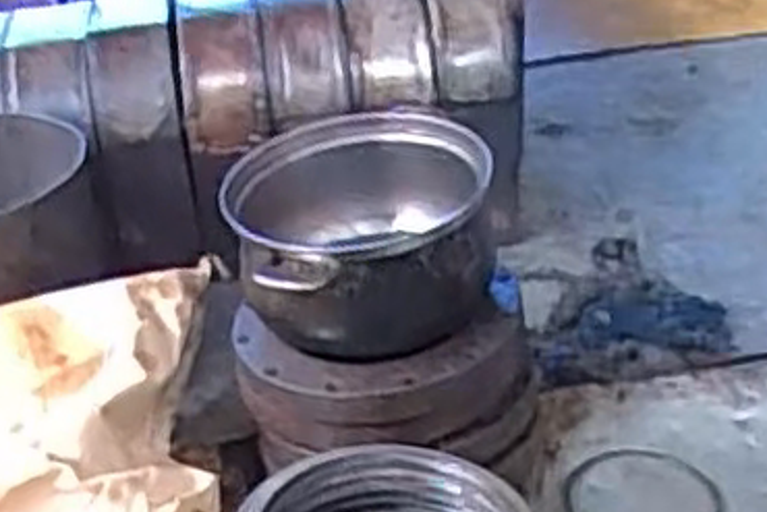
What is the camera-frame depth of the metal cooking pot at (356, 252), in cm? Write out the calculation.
Opposite edges: (217, 208), (490, 208)
True size across the view ≈ 23.4 cm
Apparent size = 490 - 217 = 273 px
Focal length ≈ 1380 px
Distance from the camera = focal length * true size / apparent size = 1380 * 23.4 / 273 = 118.3 cm
